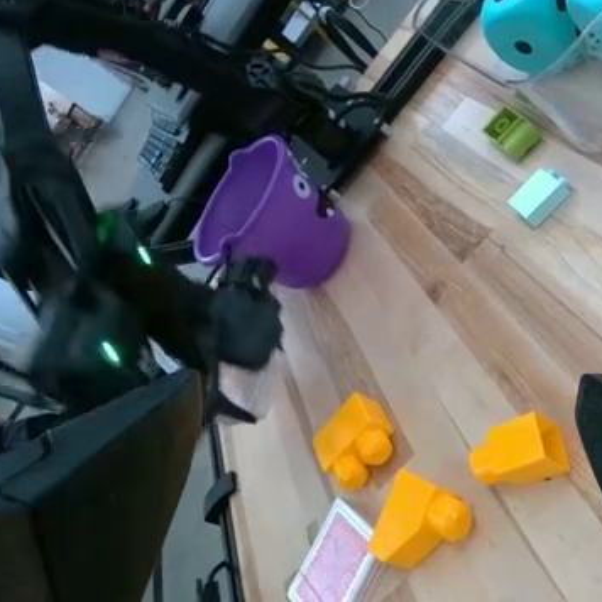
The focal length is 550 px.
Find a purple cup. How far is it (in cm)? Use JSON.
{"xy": [273, 213], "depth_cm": 57.2}
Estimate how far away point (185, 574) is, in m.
0.608
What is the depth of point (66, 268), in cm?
35.7
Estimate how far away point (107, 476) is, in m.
0.072
